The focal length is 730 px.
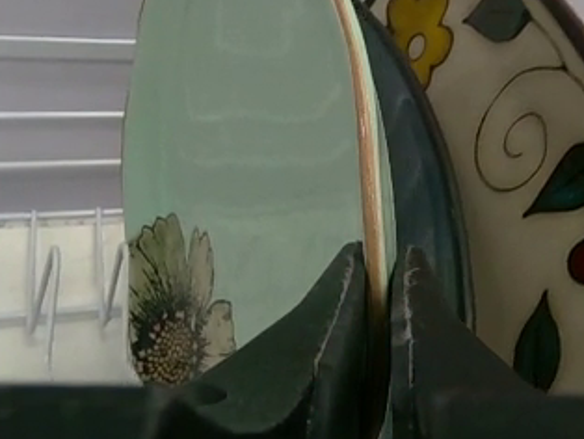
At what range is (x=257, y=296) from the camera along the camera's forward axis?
225 millimetres

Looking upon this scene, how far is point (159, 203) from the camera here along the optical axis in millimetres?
272

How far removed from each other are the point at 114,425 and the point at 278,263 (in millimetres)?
179

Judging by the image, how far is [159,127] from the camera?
264 mm

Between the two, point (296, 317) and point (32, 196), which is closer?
point (296, 317)

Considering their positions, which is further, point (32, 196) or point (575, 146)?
point (32, 196)

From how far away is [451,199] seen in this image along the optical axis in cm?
18.7

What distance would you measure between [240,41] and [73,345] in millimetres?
191

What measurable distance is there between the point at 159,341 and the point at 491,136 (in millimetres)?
139

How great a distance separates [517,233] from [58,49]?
8.66 inches

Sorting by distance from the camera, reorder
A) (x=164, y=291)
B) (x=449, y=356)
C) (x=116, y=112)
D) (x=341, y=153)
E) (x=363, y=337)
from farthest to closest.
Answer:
(x=116, y=112) > (x=164, y=291) > (x=341, y=153) > (x=363, y=337) > (x=449, y=356)

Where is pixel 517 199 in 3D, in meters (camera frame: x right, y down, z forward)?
(0.072, -0.006, 0.226)

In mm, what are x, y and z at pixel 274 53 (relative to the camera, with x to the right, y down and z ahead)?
(-4, -46, 201)

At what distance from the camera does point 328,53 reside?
0.179 m

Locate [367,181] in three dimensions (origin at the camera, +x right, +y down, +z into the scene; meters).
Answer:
(0.014, -0.007, 0.129)

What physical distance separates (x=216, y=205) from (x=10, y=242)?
0.178 m

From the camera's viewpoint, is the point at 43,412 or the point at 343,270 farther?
the point at 343,270

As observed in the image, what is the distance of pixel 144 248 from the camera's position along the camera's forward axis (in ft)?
0.922

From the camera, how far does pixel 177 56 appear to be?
245 mm

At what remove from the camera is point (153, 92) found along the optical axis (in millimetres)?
263

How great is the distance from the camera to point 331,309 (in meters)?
0.109

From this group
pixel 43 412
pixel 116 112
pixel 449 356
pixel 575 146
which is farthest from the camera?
pixel 116 112

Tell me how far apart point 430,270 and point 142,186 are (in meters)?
0.172
